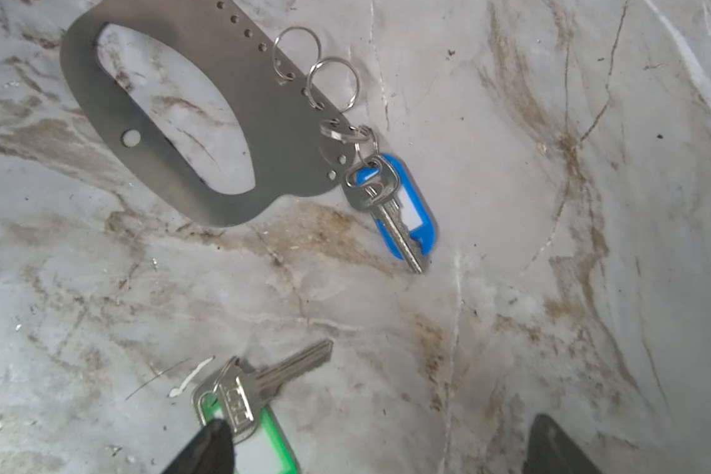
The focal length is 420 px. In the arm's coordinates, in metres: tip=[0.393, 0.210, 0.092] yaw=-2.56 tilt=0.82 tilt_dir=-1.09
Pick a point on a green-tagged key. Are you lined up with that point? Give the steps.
Green-tagged key: pixel (265, 463)
Spot straight below the gripper: (353, 406)
Error right in the picture ≈ -0.032 m
Error up in the picture ≈ -0.017 m
Picture right, in the arm's axes = (cos(yaw), sin(yaw)) = (cos(-2.56), sin(-2.56)) = (-0.836, -0.549)
Picture up, in the arm's axes = (-sin(yaw), cos(yaw)) = (0.549, -0.836)
Move = error right · picture right + error up · picture up = -0.032 · (-0.836, -0.549) + (-0.017) · (0.549, -0.836) = (0.017, 0.032) m
Goal = tip + move = (0.393, 0.210) + (0.017, 0.032) = (0.410, 0.242) m
Distance to move = √(0.017² + 0.032²) = 0.036 m
Lined up (within 0.02 m)? 0.036 ≥ 0.02, so no
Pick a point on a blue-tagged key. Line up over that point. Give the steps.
Blue-tagged key: pixel (400, 209)
Spot straight below the gripper: (353, 406)
Error right in the picture ≈ 0.020 m
Error up in the picture ≈ 0.076 m
Picture right, in the arm's axes = (cos(yaw), sin(yaw)) = (cos(-2.56), sin(-2.56)) = (-0.836, -0.549)
Picture up, in the arm's axes = (-sin(yaw), cos(yaw)) = (0.549, -0.836)
Move = error right · picture right + error up · picture up = 0.020 · (-0.836, -0.549) + 0.076 · (0.549, -0.836) = (0.025, -0.075) m
Goal = tip + move = (0.393, 0.210) + (0.025, -0.075) = (0.418, 0.135) m
Distance to move = √(0.025² + (-0.075)²) = 0.079 m
Lined up to begin with (within 0.02 m)? 0.079 ≥ 0.02, so no
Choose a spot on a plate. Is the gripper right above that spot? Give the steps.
Plate: pixel (256, 87)
Spot straight below the gripper: (353, 406)
Error right in the picture ≈ -0.049 m
Error up in the picture ≈ 0.130 m
Picture right, in the arm's axes = (cos(yaw), sin(yaw)) = (cos(-2.56), sin(-2.56)) = (-0.836, -0.549)
Picture up, in the arm's axes = (-sin(yaw), cos(yaw)) = (0.549, -0.836)
Move = error right · picture right + error up · picture up = -0.049 · (-0.836, -0.549) + 0.130 · (0.549, -0.836) = (0.112, -0.082) m
Goal = tip + move = (0.393, 0.210) + (0.112, -0.082) = (0.505, 0.128) m
Distance to move = √(0.112² + (-0.082)²) = 0.139 m
Lined up (within 0.02 m)? 0.139 ≥ 0.02, so no
